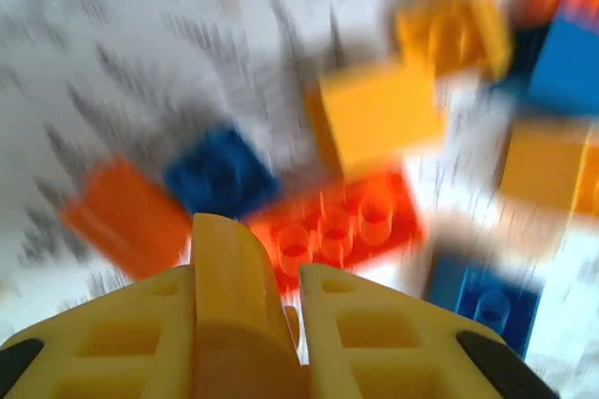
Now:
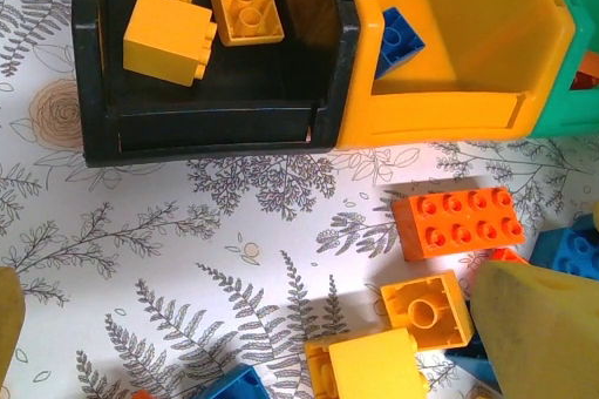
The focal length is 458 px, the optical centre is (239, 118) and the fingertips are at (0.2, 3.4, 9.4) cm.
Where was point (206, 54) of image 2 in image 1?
out of view
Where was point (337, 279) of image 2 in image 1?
[337, 8]
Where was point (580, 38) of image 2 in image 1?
out of view
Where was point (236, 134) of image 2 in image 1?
out of view
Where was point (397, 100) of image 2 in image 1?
out of view
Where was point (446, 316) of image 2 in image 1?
[476, 31]
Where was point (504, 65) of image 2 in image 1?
out of view
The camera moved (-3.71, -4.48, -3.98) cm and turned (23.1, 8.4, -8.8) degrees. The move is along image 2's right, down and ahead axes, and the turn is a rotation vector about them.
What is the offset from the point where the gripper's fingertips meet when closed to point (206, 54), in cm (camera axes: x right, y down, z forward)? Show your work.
Match in image 1: out of view, so can't triangulate
Depth by eye ≈ 23.4 cm
Right of the camera = (x - centre x) · depth / focal length = (206 - 239) · 23.4 / 458 = -1.7 cm
Down from the camera = (y - centre y) · depth / focal length = (54 - 118) · 23.4 / 458 = -3.3 cm
Offset = (right, down, depth) - fingertips = (-1.7, -3.3, 23.4) - (0.2, 3.4, 9.4) = (-1.9, -6.7, 14.0) cm
If I closed now, would that point be between the fingertips? no
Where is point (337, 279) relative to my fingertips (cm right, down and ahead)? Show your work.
Match in image 1: (337, 8)
Lens distortion: small
Without the rotation = (337, 8) rotated by (-23.1, -8.4, 8.8) degrees = (268, 206)
Disparity in y = 206 - 279 = -73 px
Pixels from centre = 206 - 118 = 88 px
Depth = (focal length · move down - pixels from centre · move ahead) / disparity = (458 · (-4.48) - 88 · (-3.98)) / (-73) = (-2051.84 - (-350.24)) / (-73) = -1701.6 / (-73) = 23.3 cm
Right of the camera = (x - centre x) · depth / focal length = (337 - 239) · 23.3 / 458 = 5.0 cm
Down from the camera = (y - centre y) · depth / focal length = (279 - 118) · 23.3 / 458 = 8.2 cm
Offset = (right, down, depth) - fingertips = (5.0, 8.2, 23.3) - (0.2, 3.4, 9.4) = (4.8, 4.8, 13.9) cm
If I closed now, would that point be between the fingertips? no
